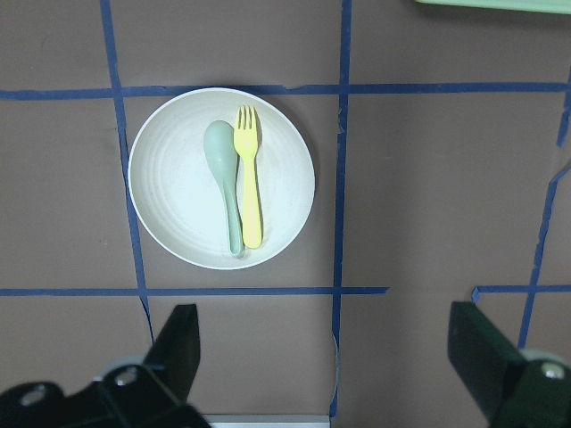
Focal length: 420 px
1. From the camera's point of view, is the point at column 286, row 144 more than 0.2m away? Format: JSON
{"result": true}
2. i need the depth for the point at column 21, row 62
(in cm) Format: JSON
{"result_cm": 43}
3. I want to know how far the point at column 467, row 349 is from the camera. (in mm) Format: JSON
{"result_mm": 129}
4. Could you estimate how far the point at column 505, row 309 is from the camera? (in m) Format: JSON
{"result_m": 0.52}
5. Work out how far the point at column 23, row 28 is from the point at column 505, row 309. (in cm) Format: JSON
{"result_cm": 63}
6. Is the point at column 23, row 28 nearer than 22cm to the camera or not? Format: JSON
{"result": false}
